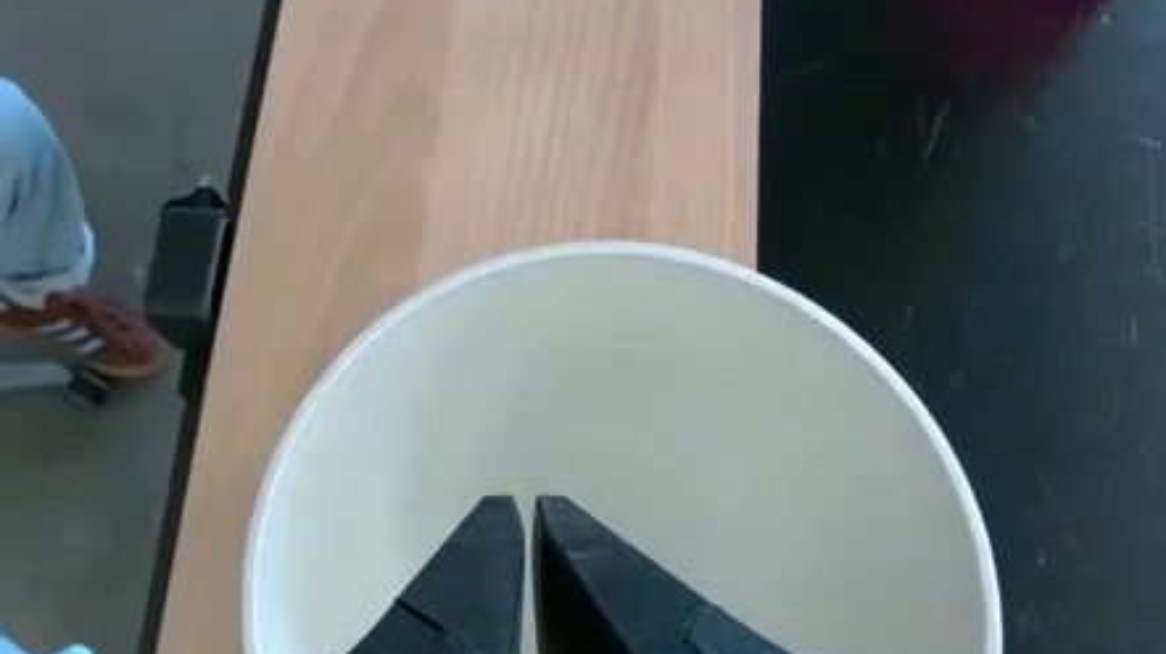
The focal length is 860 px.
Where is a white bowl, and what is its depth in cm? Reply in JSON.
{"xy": [618, 375], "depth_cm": 21.4}
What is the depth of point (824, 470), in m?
0.197
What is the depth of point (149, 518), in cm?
108.1
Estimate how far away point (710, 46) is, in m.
0.340
